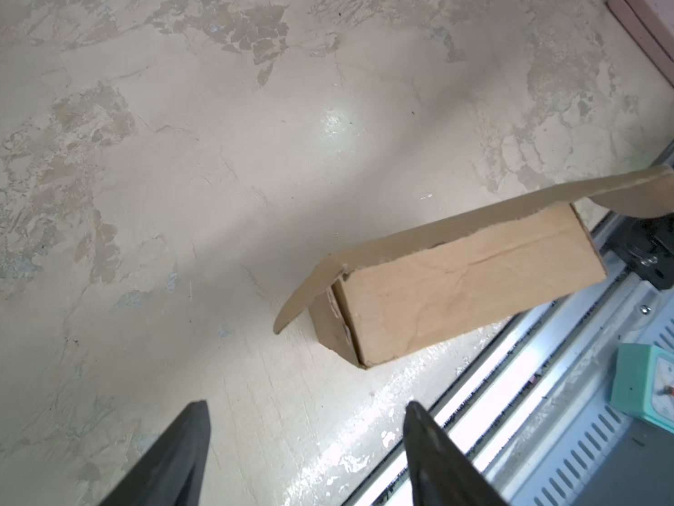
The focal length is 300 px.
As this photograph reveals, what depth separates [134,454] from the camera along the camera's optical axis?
0.252m

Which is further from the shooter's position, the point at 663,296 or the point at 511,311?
the point at 663,296

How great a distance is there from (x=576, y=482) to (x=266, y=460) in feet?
0.933

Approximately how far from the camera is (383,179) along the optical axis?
0.349 meters

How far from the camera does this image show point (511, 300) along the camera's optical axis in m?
0.176

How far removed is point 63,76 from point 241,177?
24.1 centimetres

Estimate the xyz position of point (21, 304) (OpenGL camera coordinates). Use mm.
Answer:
(-303, -47, -258)

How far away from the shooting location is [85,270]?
0.902 feet

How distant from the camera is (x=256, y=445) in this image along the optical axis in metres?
0.271

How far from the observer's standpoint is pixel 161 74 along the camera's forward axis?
1.091 feet

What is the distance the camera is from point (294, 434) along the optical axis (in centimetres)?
27.9

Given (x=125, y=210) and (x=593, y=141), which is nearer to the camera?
(x=125, y=210)

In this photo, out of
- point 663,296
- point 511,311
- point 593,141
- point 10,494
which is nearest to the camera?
point 511,311

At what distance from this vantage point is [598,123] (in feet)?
1.361

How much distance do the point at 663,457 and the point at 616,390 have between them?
6.7 cm

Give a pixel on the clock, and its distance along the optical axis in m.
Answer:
(661,391), 0.317 m

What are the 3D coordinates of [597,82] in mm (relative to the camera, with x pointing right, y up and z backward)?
(330, 206, -430)
